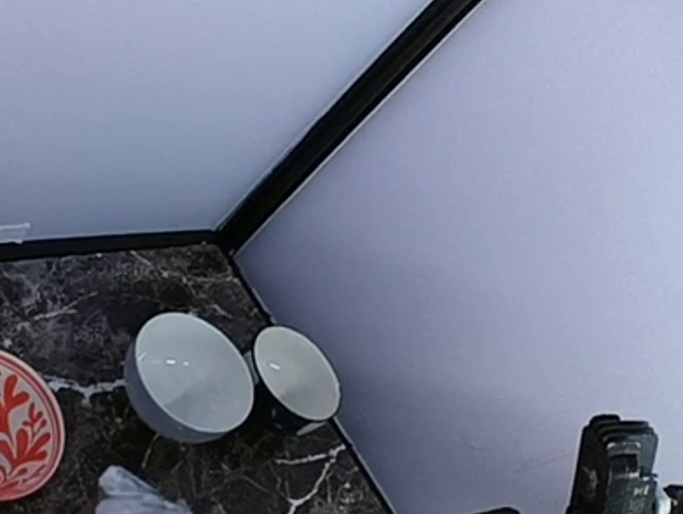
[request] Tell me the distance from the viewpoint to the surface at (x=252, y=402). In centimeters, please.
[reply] The z-distance from the camera to the surface at (x=252, y=402) is 51.0 cm.
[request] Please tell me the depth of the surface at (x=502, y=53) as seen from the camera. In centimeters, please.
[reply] The camera sees the surface at (x=502, y=53) at a depth of 64.0 cm.
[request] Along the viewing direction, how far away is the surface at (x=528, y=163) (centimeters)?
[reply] Measured from the camera, the surface at (x=528, y=163) is 63.4 cm away.
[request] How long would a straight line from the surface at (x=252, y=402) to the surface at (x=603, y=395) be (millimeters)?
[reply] The straight-line distance between the surface at (x=252, y=402) and the surface at (x=603, y=395) is 375 mm.
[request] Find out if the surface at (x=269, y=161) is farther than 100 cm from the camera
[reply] No.
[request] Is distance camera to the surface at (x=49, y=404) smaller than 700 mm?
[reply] Yes.
